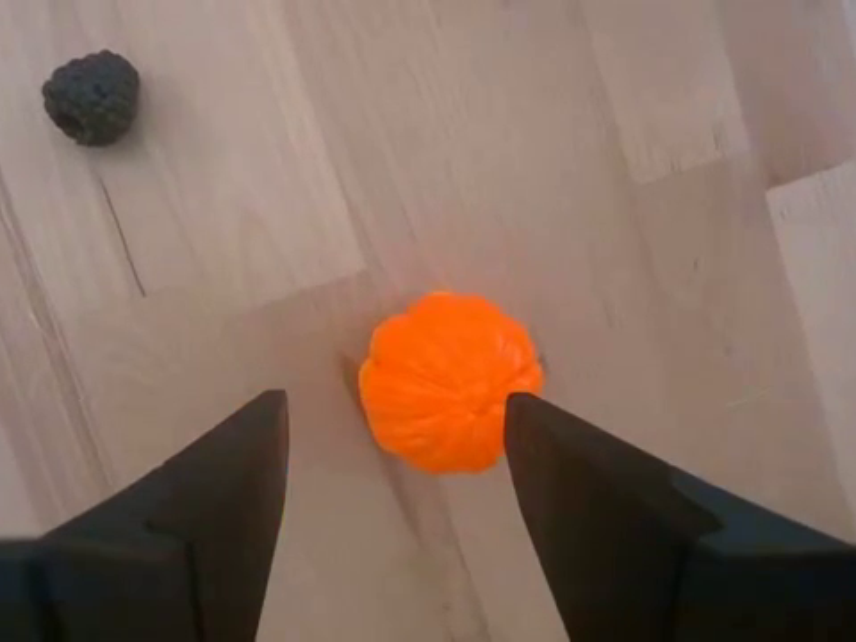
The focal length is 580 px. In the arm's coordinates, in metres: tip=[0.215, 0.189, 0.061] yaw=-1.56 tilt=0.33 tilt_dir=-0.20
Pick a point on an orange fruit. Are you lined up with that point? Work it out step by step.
Orange fruit: at (450, 382)
Spot straight below the gripper: (380, 381)
Gap right in the picture ≈ 0.017 m
Gap up in the picture ≈ 0.001 m
Picture right, in the arm's axes = (cos(yaw), sin(yaw)) = (cos(-1.56), sin(-1.56)) = (0.011, -1.000)
Picture up, in the arm's axes = (-sin(yaw), cos(yaw)) = (1.000, 0.011)
Move = gap right × picture right + gap up × picture up = 0.017 × (0.011, -1.000) + 0.001 × (1.000, 0.011) = (0.001, -0.017) m
Goal = tip + move = (0.215, 0.189) + (0.001, -0.017) = (0.216, 0.172) m
Length of the move = √(0.001² + (-0.017)²) = 0.017 m
Lined up (within 0.02 m)? 0.017 < 0.02, so yes
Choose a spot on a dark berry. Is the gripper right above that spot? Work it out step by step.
Dark berry: at (91, 95)
Spot straight below the gripper: (380, 381)
Gap right in the picture ≈ -0.076 m
Gap up in the picture ≈ 0.076 m
Picture right, in the arm's axes = (cos(yaw), sin(yaw)) = (cos(-1.56), sin(-1.56)) = (0.011, -1.000)
Picture up, in the arm's axes = (-sin(yaw), cos(yaw)) = (1.000, 0.011)
Move = gap right × picture right + gap up × picture up = -0.076 × (0.011, -1.000) + 0.076 × (1.000, 0.011) = (0.075, 0.077) m
Goal = tip + move = (0.215, 0.189) + (0.075, 0.077) = (0.290, 0.266) m
Length of the move = √(0.075² + 0.077²) = 0.107 m
Lined up (within 0.02 m)? 0.107 ≥ 0.02, so no
